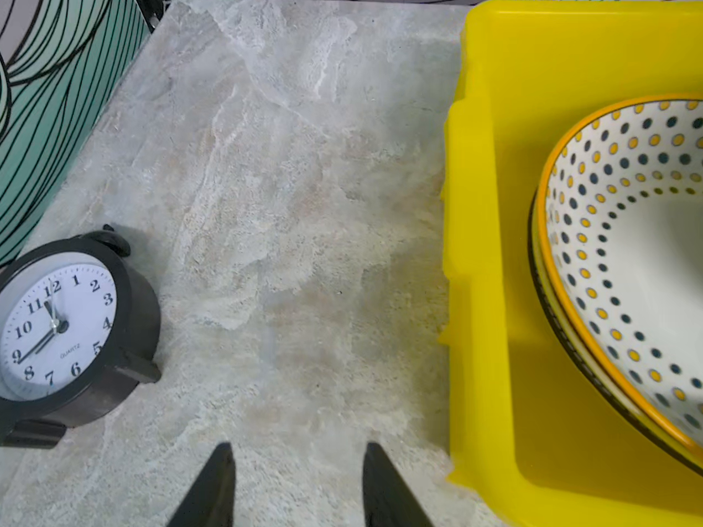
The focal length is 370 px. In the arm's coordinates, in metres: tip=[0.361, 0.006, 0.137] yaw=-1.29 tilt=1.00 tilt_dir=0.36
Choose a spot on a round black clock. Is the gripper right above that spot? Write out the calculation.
Round black clock: pixel (57, 333)
Where the gripper would land: (321, 470)
Offset right in the image ~ -0.157 m
Offset up in the image ~ 0.069 m
Image right, in the arm's axes = (cos(yaw), sin(yaw)) = (cos(-1.29), sin(-1.29)) = (0.277, -0.961)
Image up, in the arm's axes = (-sin(yaw), cos(yaw)) = (0.961, 0.277)
Move = offset right * image right + offset up * image up = -0.157 * (0.277, -0.961) + 0.069 * (0.961, 0.277) = (0.023, 0.170) m
Goal = tip + move = (0.361, 0.006) + (0.023, 0.170) = (0.384, 0.176) m
Length of the move = sqrt(0.023**2 + 0.170**2) = 0.172 m
Lined up (within 0.02 m)? 0.172 >= 0.02, so no
